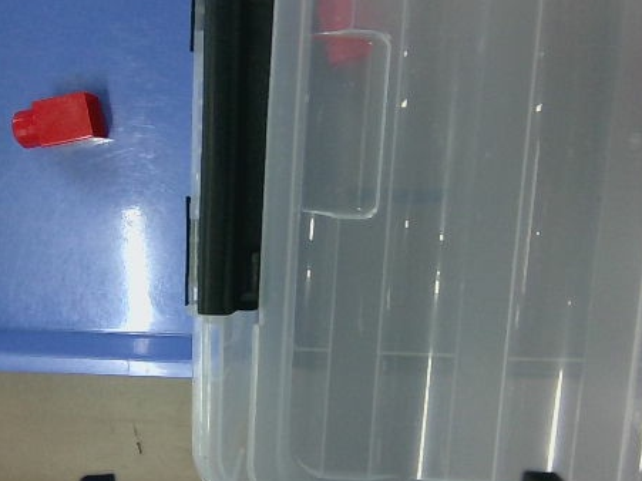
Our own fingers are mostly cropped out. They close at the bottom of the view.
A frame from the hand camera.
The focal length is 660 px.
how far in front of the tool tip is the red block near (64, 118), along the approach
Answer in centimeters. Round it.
30

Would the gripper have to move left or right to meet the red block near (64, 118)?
left

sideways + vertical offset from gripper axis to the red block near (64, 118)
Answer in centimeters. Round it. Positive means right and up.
[-15, 11]

